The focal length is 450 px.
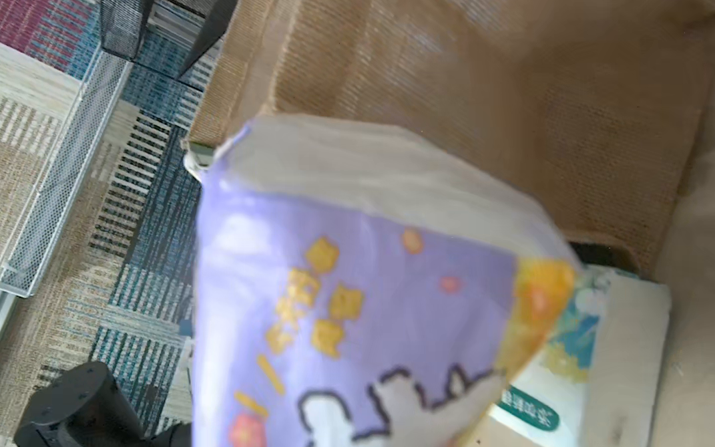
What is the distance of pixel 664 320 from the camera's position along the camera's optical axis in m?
0.25

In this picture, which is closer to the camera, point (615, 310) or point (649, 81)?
point (615, 310)

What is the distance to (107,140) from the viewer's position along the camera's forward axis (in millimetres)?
746

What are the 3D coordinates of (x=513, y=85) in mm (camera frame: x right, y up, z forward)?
(81, 68, 249)

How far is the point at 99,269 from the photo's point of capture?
28.44 inches

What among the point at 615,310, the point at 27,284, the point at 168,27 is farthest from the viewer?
the point at 168,27

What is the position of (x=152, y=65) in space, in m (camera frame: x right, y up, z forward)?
(-0.381, 0.273, 0.796)

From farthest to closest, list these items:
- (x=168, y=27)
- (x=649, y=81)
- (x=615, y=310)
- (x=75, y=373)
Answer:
(x=168, y=27) → (x=75, y=373) → (x=649, y=81) → (x=615, y=310)

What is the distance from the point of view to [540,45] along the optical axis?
0.25m

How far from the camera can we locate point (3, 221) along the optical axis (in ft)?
2.15

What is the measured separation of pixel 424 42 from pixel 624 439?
0.20 m

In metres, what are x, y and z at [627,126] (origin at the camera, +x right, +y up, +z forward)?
(0.149, 0.051, 0.271)

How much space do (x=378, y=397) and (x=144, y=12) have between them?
2.087ft

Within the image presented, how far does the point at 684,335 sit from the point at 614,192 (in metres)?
0.08

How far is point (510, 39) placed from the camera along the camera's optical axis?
0.24 meters

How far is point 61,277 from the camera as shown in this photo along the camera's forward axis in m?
0.69

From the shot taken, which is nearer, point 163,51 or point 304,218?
point 304,218

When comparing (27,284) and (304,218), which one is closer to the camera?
(304,218)

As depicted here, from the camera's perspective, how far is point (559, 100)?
0.27 m

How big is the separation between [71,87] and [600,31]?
78.3cm

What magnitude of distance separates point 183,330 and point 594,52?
0.74 meters

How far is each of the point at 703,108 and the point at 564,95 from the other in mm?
77

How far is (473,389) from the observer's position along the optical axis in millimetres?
63
